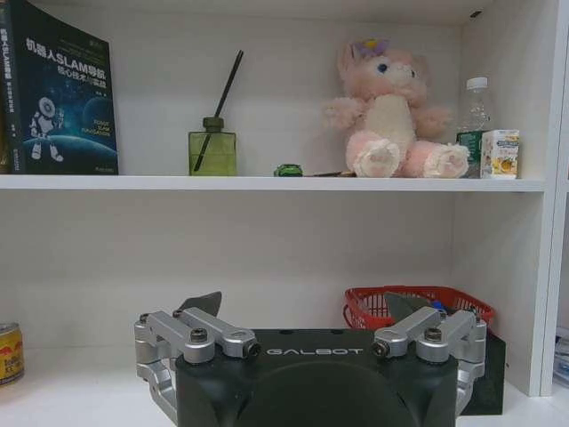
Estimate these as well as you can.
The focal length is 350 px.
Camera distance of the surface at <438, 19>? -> Close to 69.4 cm.
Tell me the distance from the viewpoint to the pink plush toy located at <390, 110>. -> Approximately 61.9 cm.
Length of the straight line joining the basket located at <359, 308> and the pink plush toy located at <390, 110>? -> Roughly 35.9 cm.
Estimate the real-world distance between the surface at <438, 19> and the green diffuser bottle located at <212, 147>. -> About 51.8 cm, straight-line.
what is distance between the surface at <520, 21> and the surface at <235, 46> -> I get 50.1 cm.
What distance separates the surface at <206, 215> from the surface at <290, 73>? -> About 33.5 cm, straight-line.
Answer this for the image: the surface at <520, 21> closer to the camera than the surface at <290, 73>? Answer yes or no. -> Yes
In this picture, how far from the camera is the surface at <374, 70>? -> Roughly 63.2 cm from the viewpoint.
